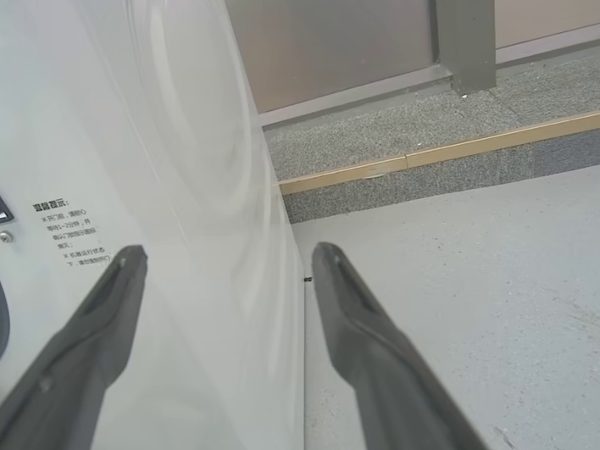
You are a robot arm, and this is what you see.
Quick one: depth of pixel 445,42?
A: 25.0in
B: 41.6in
B: 41.6in

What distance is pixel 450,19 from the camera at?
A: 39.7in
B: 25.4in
A: 39.7in

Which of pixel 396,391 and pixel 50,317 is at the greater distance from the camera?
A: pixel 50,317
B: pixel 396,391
A: pixel 50,317

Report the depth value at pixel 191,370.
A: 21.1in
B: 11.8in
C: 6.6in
B: 11.8in

